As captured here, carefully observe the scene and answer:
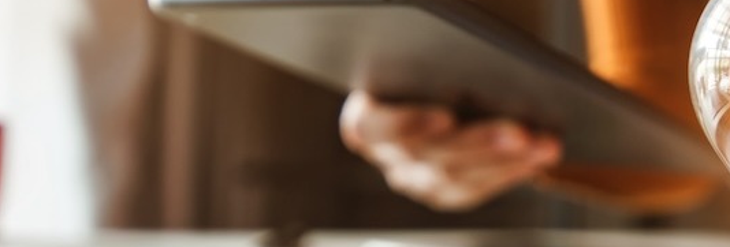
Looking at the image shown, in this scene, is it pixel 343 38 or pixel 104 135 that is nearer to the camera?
pixel 343 38

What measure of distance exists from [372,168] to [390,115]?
1327mm

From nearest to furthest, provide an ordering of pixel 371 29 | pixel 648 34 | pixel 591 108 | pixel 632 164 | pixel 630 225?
pixel 371 29, pixel 591 108, pixel 632 164, pixel 648 34, pixel 630 225

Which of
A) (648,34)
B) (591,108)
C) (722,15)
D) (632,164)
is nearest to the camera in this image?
(722,15)

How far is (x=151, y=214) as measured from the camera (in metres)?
1.65

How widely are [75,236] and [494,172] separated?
37cm

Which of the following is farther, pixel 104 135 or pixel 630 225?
pixel 630 225

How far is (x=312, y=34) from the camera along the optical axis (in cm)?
50

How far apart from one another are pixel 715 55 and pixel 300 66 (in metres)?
0.34

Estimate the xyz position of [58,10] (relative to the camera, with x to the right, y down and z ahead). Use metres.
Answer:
(-0.40, -0.15, 1.46)

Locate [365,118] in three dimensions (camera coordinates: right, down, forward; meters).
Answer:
(0.00, 0.00, 0.78)

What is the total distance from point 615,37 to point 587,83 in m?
0.62

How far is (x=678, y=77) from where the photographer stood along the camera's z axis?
3.59 ft

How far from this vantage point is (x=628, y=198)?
109 cm

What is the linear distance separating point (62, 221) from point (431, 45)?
1.07 m

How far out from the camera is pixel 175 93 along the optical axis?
5.72 ft

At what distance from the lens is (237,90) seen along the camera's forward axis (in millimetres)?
1935

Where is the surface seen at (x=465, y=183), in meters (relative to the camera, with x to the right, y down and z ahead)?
(0.09, 0.05, 0.89)

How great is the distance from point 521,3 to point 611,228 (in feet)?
1.65

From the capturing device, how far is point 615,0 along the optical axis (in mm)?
1103

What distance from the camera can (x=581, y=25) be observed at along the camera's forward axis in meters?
2.03

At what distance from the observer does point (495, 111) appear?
746mm
